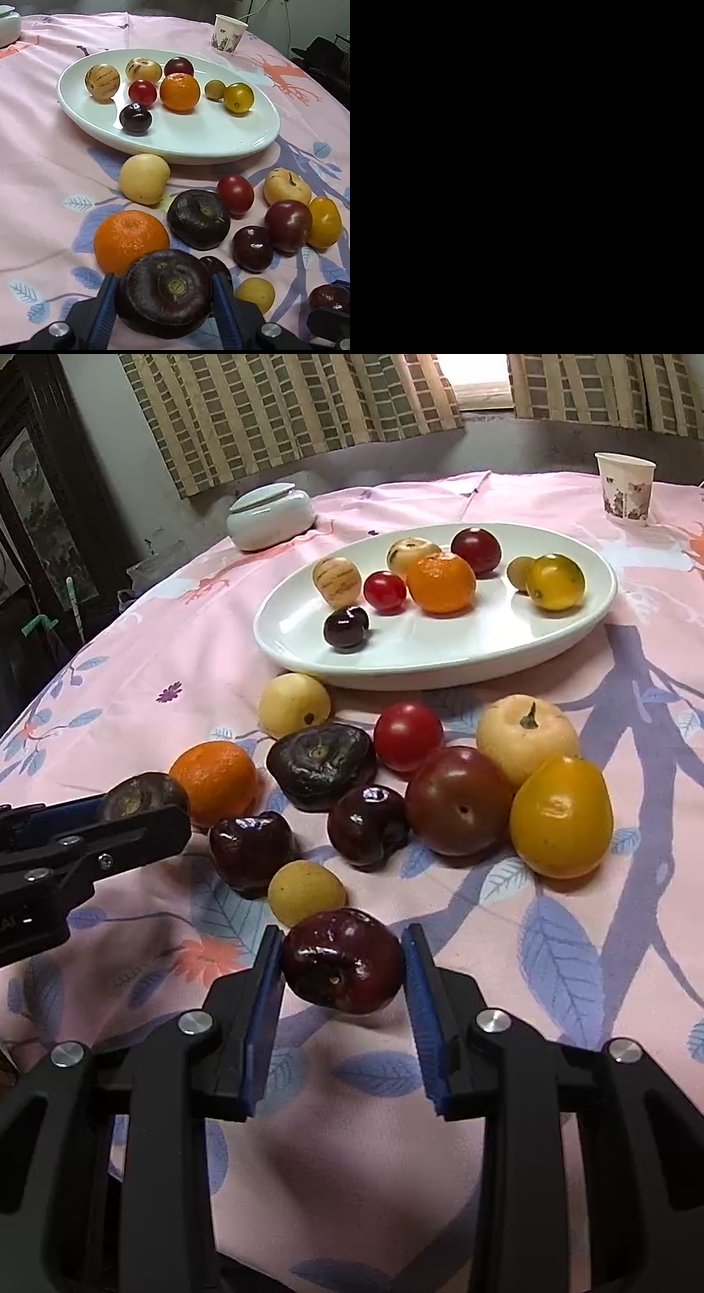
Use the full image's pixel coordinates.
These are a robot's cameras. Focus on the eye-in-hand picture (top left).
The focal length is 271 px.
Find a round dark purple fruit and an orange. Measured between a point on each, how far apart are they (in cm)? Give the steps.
Round dark purple fruit: at (166, 302), depth: about 10.4 cm
Orange: at (129, 239), depth: about 14.9 cm
Offset across the image: about 2.9 cm
Depth offset = 14.9 - 10.4 = 4.5 cm
Straight-line distance = sqrt(offset across the image^2 + depth offset^2) = sqrt(2.9^2 + 4.5^2) = 5.4 cm
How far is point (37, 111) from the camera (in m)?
0.268
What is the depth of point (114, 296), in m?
0.109
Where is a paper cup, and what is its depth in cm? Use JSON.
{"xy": [229, 33], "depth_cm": 46.1}
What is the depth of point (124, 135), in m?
0.251
